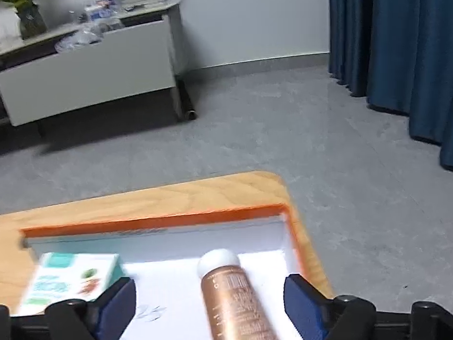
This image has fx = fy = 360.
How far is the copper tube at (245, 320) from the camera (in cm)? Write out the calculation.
Real size: about 4.0 cm
Opposite edges: (211, 338), (264, 311)
Size in pixels = sqrt((264 - 211)^2 + (338 - 311)^2) = 59 px
Depth = focal length * real size / size in pixels = 360 * 4.0 / 59 = 24.4 cm
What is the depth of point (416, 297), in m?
0.662
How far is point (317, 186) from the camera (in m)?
1.000
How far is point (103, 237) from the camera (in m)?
0.293
